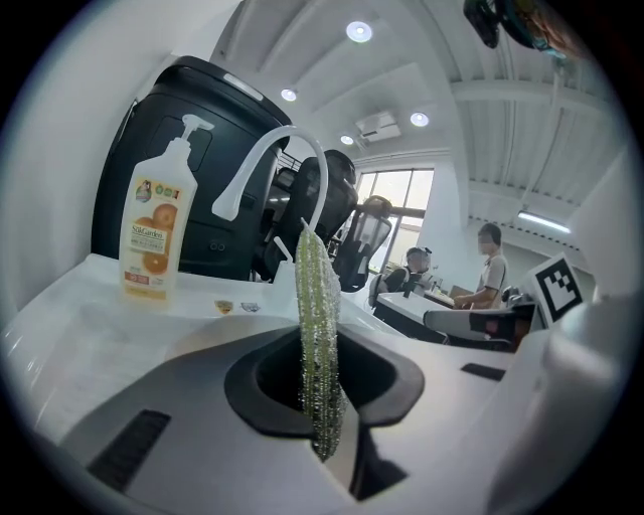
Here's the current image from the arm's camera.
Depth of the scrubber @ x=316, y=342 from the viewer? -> ~0.07 metres
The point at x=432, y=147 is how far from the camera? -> ~3.42 metres
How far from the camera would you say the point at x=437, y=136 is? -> ~3.23 metres
